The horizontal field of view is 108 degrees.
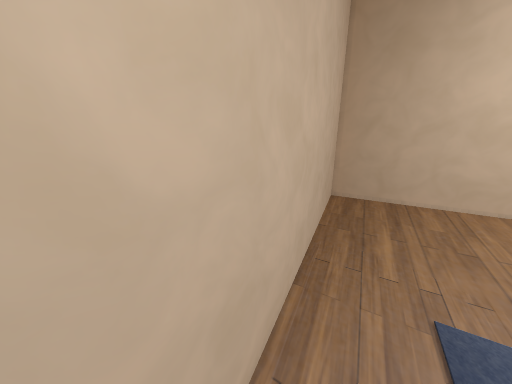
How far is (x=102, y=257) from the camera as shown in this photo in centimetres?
30.6

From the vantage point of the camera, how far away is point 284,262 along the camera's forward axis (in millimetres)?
1246

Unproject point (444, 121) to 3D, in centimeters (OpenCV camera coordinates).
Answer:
(221.7, -82.9, 219.2)

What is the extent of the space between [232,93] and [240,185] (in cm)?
28.3

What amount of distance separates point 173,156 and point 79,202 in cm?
17.5

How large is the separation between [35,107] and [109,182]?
0.390 ft

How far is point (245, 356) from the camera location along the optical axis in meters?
0.884

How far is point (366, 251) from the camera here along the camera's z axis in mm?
1835

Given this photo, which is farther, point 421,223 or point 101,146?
point 421,223

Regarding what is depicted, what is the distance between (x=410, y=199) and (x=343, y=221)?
1130 mm

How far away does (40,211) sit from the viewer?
0.238 meters

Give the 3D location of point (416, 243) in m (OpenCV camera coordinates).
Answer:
(1.640, 0.526, 1.904)

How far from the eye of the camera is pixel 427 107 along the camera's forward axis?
221.9cm

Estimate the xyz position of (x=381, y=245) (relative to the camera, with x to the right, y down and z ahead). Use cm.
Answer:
(128.3, 54.7, 190.5)

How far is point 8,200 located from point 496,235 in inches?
131.11

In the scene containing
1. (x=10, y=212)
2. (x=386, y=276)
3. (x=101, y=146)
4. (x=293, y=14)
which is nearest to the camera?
(x=10, y=212)

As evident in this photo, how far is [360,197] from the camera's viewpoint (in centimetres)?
293.3

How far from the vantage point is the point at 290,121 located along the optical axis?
98.5 cm

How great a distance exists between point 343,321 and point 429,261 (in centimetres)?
109.8

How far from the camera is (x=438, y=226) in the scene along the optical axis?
215.5 cm

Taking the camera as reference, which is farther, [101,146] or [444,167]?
[444,167]

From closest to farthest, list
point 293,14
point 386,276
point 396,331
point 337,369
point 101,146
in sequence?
point 101,146, point 293,14, point 337,369, point 396,331, point 386,276
